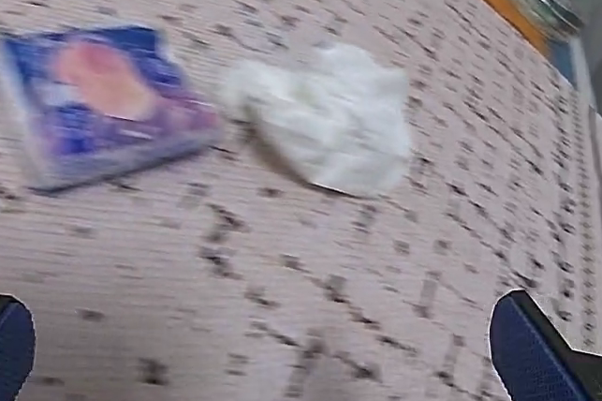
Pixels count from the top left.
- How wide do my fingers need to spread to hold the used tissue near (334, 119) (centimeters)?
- Approximately 8.0cm.
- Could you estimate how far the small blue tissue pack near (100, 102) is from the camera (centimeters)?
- Roughly 17.6cm.
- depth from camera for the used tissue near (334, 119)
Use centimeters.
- I'd say 21.5cm.
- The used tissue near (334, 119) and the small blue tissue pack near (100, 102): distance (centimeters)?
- Somewhere around 8.7cm.
